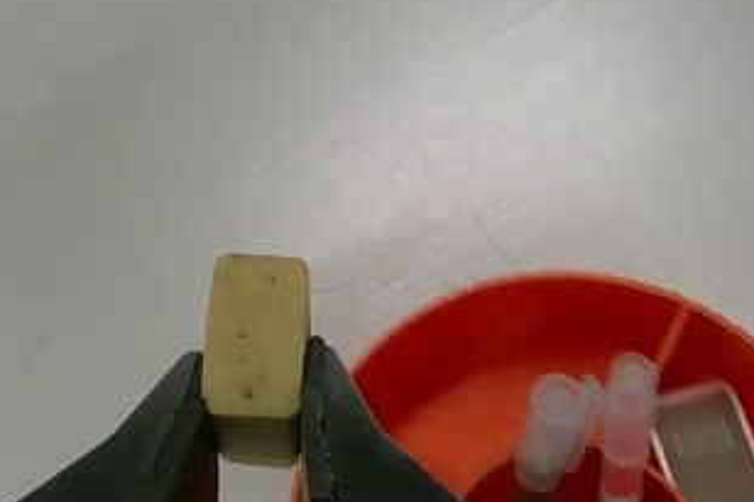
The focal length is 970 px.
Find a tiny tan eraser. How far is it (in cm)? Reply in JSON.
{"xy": [260, 309], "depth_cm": 12.7}
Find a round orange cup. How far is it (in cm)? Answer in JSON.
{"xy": [446, 383], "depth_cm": 31.4}
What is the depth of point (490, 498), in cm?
23.9
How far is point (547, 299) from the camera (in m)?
0.270
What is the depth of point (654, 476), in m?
0.223
